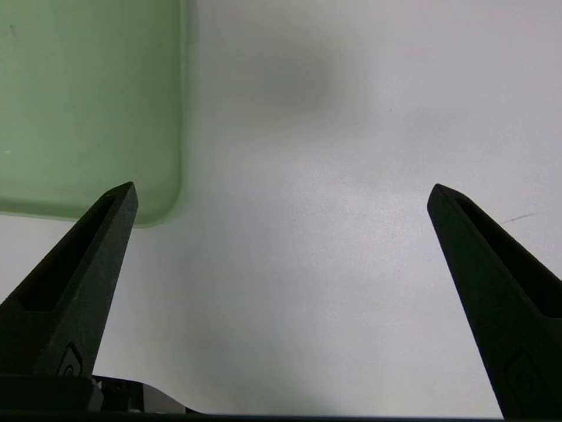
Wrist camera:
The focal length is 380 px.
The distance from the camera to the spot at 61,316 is 7 centimetres.
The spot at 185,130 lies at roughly 23 centimetres from the camera.
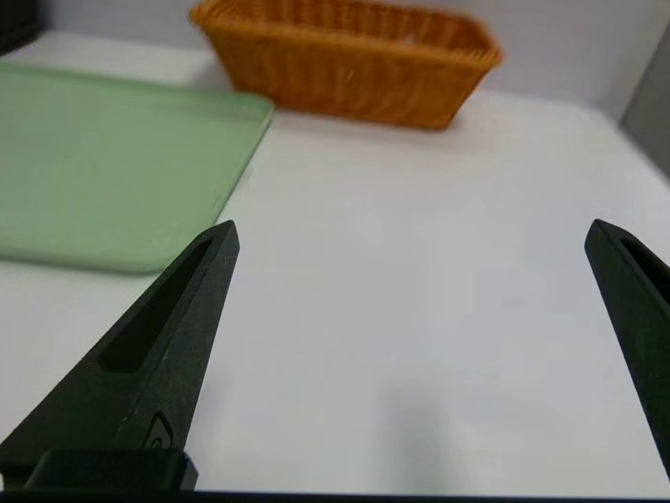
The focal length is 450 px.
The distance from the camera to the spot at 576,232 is 34 centimetres.
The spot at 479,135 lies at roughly 46 centimetres from the camera.
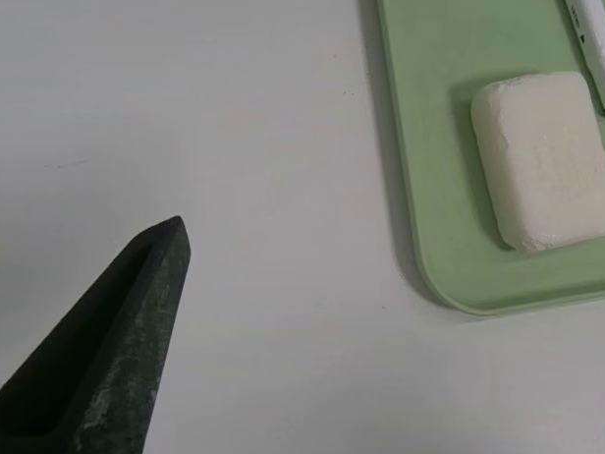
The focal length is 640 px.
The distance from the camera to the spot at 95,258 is 28 centimetres.
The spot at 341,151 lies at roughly 31 centimetres from the camera.
